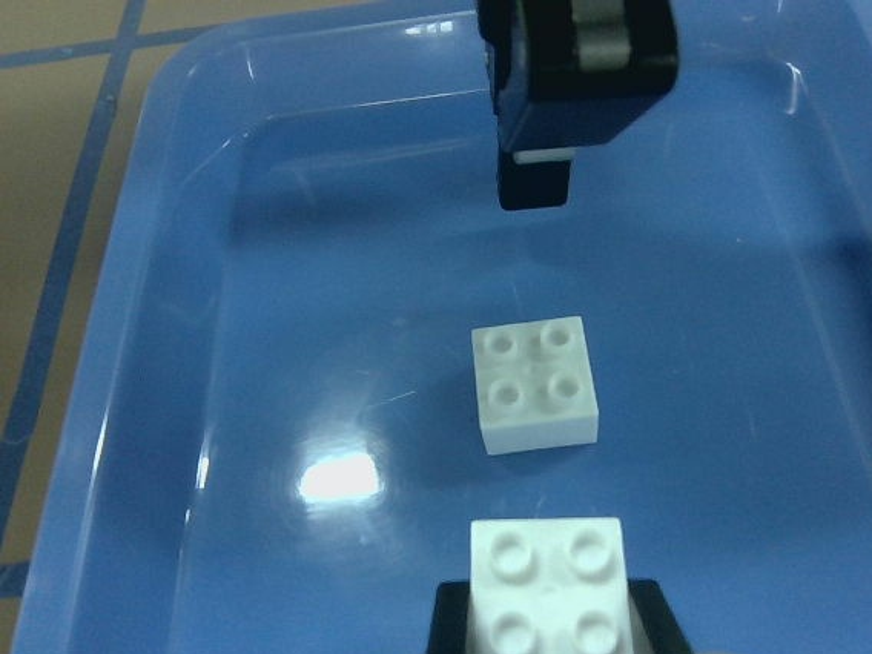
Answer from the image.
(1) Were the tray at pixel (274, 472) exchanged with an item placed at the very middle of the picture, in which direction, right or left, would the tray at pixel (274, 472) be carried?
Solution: Right
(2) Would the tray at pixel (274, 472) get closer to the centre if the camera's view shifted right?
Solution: No
